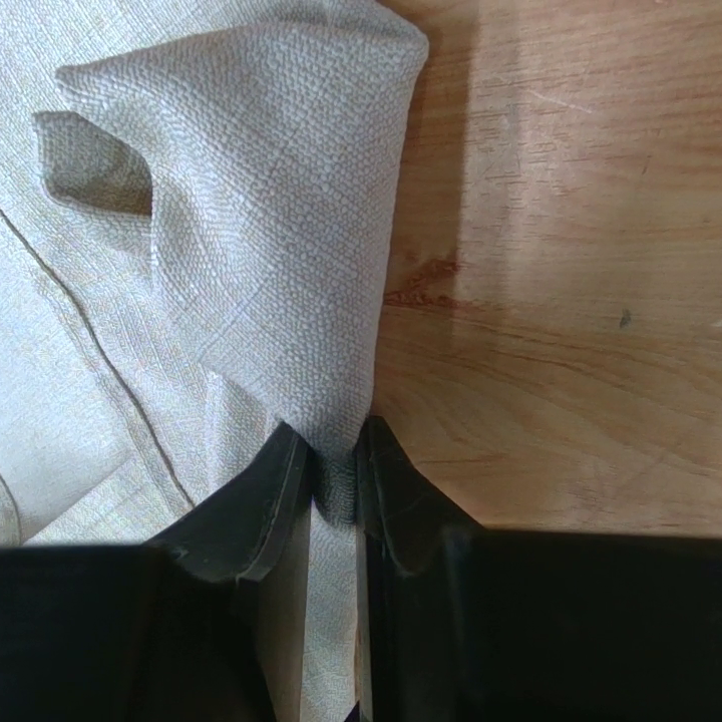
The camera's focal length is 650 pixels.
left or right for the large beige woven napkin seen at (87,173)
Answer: Left.
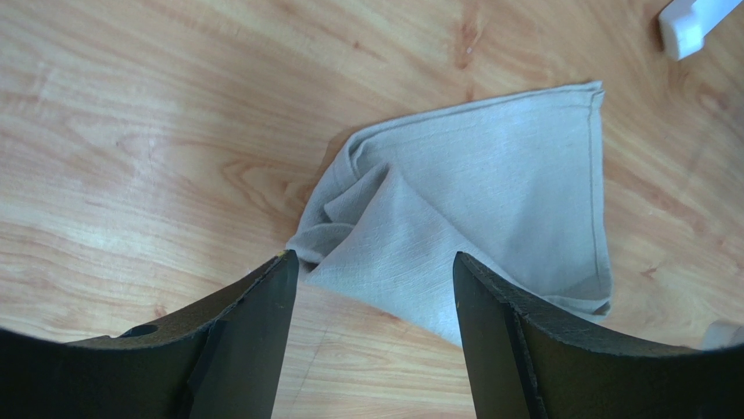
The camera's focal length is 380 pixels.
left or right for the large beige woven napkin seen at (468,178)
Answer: Right.
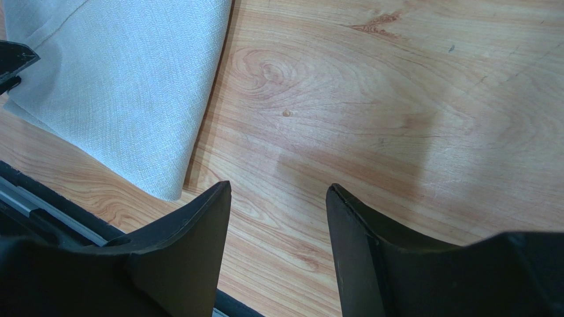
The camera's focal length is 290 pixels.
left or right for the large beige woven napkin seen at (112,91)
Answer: Left.
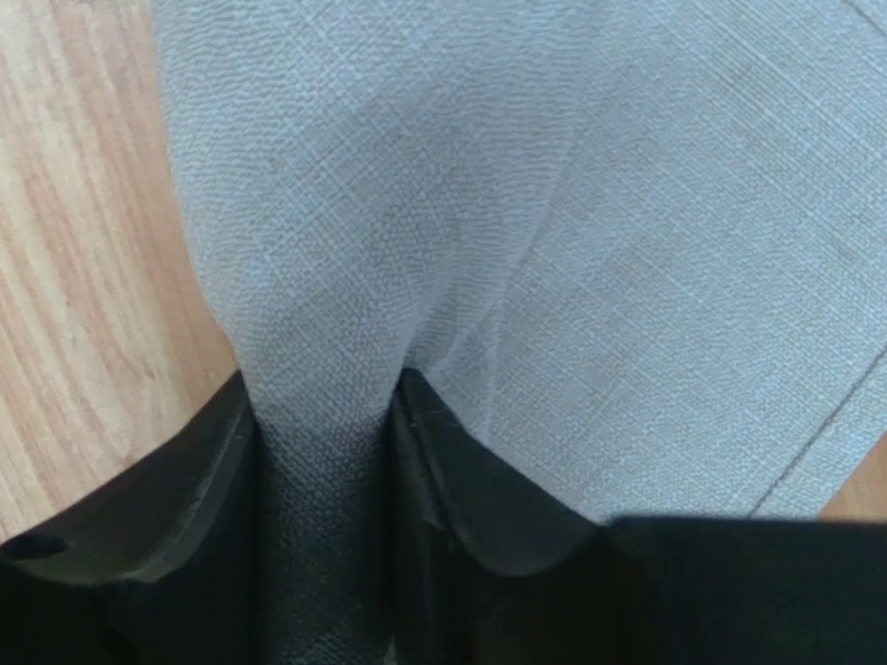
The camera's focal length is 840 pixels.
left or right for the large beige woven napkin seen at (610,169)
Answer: Right.
